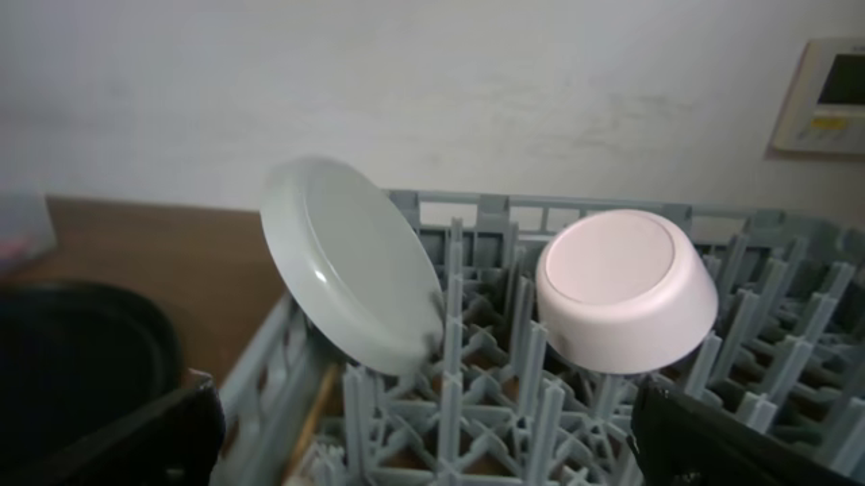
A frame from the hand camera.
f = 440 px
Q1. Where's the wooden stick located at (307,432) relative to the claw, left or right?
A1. The wooden stick located at (307,432)? left.

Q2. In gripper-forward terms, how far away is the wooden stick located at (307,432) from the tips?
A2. 135 mm more.

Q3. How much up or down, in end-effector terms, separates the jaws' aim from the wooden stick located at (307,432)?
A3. Shift 160 mm down to line up.

